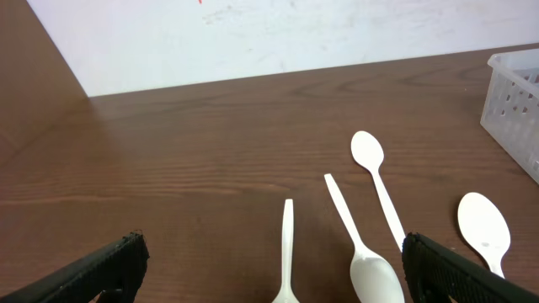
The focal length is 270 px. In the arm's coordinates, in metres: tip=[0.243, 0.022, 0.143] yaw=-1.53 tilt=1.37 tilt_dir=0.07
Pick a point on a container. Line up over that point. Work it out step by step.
Container: at (509, 117)
Going straight down, the gripper lands: below the picture
Error right in the picture ≈ 0.254 m
Error up in the picture ≈ 0.209 m
Picture right, in the arm's axes = (cos(yaw), sin(yaw)) = (cos(-1.53), sin(-1.53)) = (0.041, -0.999)
Picture up, in the arm's axes = (-sin(yaw), cos(yaw)) = (0.999, 0.041)
Move = error right * picture right + error up * picture up = 0.254 * (0.041, -0.999) + 0.209 * (0.999, 0.041) = (0.219, -0.245) m
Target = tip + move = (0.243, 0.022) + (0.219, -0.245) = (0.462, -0.223) m
Length of the move = sqrt(0.219^2 + (-0.245)^2) = 0.329 m
Already lined up (within 0.02 m)? 0.329 >= 0.02, so no
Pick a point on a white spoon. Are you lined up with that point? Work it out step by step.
White spoon: at (367, 152)
Going straight down, the gripper lands: below the picture
Error right in the picture ≈ 0.103 m
Error up in the picture ≈ 0.220 m
Picture right, in the arm's axes = (cos(yaw), sin(yaw)) = (cos(-1.53), sin(-1.53)) = (0.041, -0.999)
Picture up, in the arm's axes = (-sin(yaw), cos(yaw)) = (0.999, 0.041)
Move = error right * picture right + error up * picture up = 0.103 * (0.041, -0.999) + 0.220 * (0.999, 0.041) = (0.224, -0.094) m
Target = tip + move = (0.243, 0.022) + (0.224, -0.094) = (0.467, -0.072) m
Length of the move = sqrt(0.224^2 + (-0.094)^2) = 0.243 m
Lined up (within 0.02 m)? 0.243 >= 0.02, so no
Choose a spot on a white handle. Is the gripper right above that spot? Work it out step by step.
White handle: at (392, 217)
Going straight down, the gripper lands: below the picture
Error right in the picture ≈ 0.102 m
Error up in the picture ≈ 0.123 m
Picture right, in the arm's axes = (cos(yaw), sin(yaw)) = (cos(-1.53), sin(-1.53)) = (0.041, -0.999)
Picture up, in the arm's axes = (-sin(yaw), cos(yaw)) = (0.999, 0.041)
Move = error right * picture right + error up * picture up = 0.102 * (0.041, -0.999) + 0.123 * (0.999, 0.041) = (0.127, -0.097) m
Target = tip + move = (0.243, 0.022) + (0.127, -0.097) = (0.370, -0.075) m
Length of the move = sqrt(0.127^2 + (-0.097)^2) = 0.160 m
Lined up (within 0.02 m)? 0.160 >= 0.02, so no
